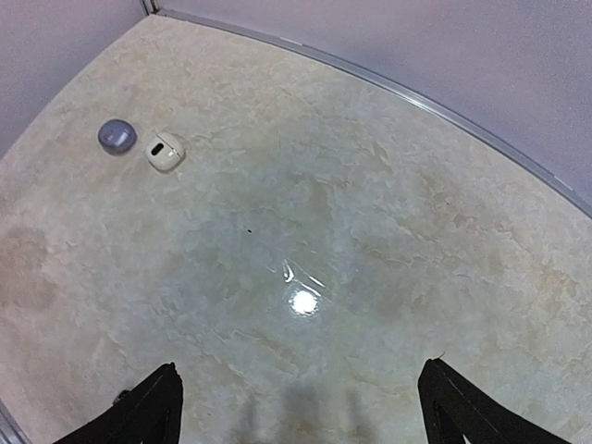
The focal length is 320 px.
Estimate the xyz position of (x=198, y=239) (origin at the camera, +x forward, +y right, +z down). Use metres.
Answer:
(0.346, -0.112, 0.021)

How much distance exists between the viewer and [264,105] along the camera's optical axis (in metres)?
0.42

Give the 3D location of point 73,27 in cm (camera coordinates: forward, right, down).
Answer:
(44.8, -45.9, -39.7)

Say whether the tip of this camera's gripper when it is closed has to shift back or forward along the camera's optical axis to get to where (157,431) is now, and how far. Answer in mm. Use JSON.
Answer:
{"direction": "back", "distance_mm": 18}

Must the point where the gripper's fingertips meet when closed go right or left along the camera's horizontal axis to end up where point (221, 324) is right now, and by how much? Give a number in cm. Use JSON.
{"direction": "left", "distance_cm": 8.0}

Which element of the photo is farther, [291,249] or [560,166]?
[560,166]

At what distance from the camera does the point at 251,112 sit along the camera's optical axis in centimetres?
41.8

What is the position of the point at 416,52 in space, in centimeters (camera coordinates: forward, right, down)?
(38.4, 17.0, -23.9)

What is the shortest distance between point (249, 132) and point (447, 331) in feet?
1.12

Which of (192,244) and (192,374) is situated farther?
(192,244)

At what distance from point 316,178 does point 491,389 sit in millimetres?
326

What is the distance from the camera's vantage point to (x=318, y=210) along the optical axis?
0.36 m

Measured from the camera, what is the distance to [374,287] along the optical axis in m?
0.32

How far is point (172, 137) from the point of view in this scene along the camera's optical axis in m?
0.38

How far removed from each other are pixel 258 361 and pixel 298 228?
0.15 m

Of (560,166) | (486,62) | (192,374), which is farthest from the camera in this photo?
(560,166)

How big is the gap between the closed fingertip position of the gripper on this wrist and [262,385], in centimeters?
22.5

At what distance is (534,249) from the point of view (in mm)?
334

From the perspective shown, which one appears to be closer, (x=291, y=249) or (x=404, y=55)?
(x=291, y=249)

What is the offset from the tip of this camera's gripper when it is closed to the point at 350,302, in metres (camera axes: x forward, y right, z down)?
(0.224, 0.053, 0.032)

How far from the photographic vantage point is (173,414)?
0.08 metres

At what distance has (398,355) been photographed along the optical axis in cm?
29.4

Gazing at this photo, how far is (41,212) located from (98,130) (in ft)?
0.50

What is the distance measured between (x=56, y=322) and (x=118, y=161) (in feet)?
0.77

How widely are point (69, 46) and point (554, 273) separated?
3.068ft

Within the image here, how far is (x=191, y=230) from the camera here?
1.151 ft

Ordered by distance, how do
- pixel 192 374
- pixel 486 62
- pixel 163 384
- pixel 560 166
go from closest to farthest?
pixel 163 384 < pixel 192 374 < pixel 486 62 < pixel 560 166
